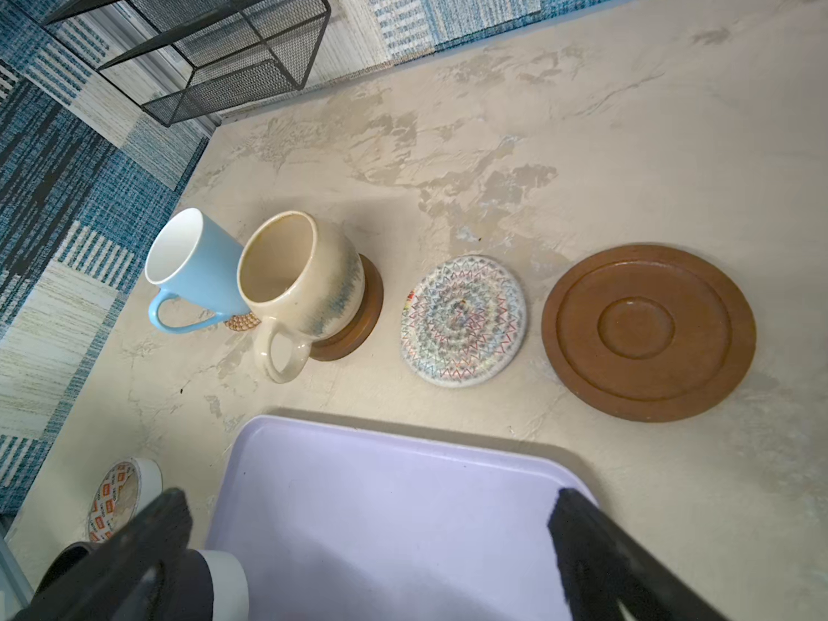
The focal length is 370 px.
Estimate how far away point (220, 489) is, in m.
0.353
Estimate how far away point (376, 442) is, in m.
0.307
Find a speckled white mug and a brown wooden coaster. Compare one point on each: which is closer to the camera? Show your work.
Speckled white mug: pixel (296, 290), depth ≈ 28.8 cm
Brown wooden coaster: pixel (648, 318), depth ≈ 24.0 cm
Compare the depths: 24.0 < 28.8
Closer: brown wooden coaster
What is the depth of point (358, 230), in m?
0.419
